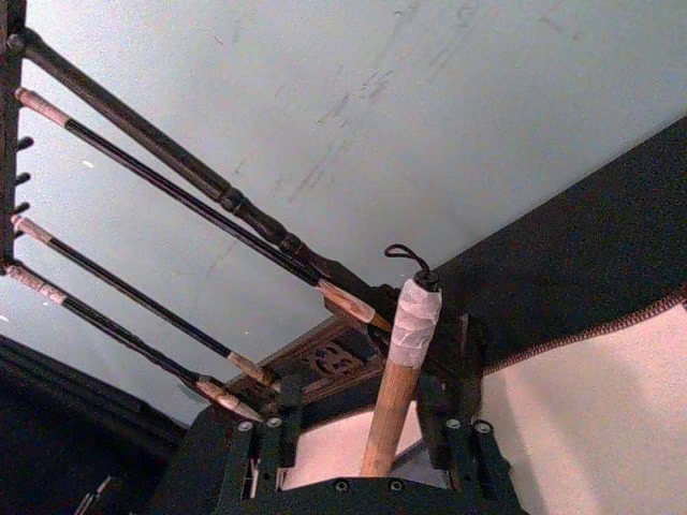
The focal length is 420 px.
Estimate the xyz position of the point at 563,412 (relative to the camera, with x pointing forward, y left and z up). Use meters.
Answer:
(0.226, -0.120, -0.083)

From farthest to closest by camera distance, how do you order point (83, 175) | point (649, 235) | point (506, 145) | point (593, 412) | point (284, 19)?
point (83, 175) > point (506, 145) > point (284, 19) > point (649, 235) > point (593, 412)

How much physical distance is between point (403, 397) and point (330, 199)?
0.933 ft

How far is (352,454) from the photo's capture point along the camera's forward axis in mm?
367

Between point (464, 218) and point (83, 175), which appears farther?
point (83, 175)

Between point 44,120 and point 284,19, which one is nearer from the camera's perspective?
point 284,19

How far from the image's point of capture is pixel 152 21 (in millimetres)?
346

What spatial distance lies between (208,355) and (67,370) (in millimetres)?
471

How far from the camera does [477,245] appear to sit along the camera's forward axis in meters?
0.405

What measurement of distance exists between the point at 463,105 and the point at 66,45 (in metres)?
0.360

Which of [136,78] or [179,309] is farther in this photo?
[179,309]

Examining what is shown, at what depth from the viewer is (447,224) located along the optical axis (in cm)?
41.1

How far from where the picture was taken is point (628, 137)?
0.312 meters

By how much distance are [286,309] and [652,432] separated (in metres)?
0.455

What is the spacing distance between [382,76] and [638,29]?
0.168 m

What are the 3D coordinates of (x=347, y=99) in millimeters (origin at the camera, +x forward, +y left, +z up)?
(349, -5, 132)

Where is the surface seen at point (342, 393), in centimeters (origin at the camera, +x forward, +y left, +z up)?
(44.3, -0.2, -14.2)

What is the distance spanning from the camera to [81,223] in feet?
1.884

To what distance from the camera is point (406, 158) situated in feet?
1.222

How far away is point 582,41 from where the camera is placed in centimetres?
27.8

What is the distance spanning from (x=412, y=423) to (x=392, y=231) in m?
0.190

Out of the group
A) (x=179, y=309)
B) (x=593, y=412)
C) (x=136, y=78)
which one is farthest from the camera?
(x=179, y=309)

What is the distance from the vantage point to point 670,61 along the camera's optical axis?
10.76 inches
